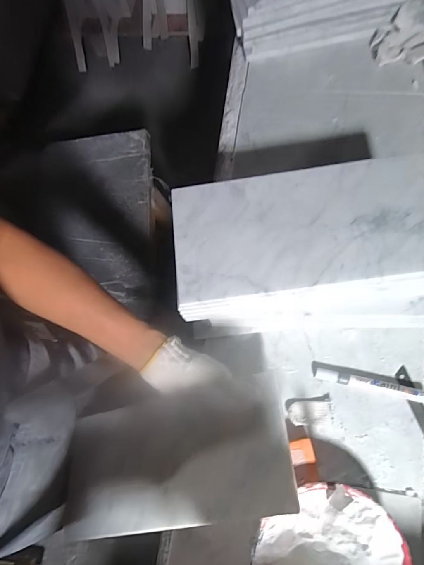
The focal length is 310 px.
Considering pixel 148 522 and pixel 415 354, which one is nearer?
pixel 148 522

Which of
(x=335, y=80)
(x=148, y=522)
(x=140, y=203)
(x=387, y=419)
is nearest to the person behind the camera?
(x=148, y=522)

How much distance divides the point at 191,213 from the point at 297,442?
30.9 centimetres

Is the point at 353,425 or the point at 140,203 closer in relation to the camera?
the point at 353,425

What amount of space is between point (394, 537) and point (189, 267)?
37.6 centimetres

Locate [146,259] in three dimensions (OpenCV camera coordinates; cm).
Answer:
(-13.1, -3.7, 70.7)

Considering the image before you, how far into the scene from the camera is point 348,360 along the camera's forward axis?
39.5 cm

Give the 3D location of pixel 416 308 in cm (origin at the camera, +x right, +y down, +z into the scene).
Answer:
(25.3, 3.5, 35.0)

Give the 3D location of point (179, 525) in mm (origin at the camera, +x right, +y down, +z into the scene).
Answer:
(-35, 269, 306)

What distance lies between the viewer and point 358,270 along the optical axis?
1.084 ft

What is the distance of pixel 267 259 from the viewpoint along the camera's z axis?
36.1 cm

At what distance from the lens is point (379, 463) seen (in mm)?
335

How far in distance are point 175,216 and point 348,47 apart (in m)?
0.48

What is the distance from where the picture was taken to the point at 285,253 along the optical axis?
1.178ft

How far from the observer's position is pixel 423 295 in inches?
13.78

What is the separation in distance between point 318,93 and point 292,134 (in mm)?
98

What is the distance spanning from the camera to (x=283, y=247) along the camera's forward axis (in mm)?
363

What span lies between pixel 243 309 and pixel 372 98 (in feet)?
1.48

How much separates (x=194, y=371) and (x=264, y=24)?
0.59 m

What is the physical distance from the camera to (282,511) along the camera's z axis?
0.885 feet

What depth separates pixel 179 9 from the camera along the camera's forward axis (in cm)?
167.2

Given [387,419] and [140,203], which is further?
[140,203]

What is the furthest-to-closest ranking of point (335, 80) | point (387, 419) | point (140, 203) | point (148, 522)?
point (140, 203)
point (335, 80)
point (387, 419)
point (148, 522)
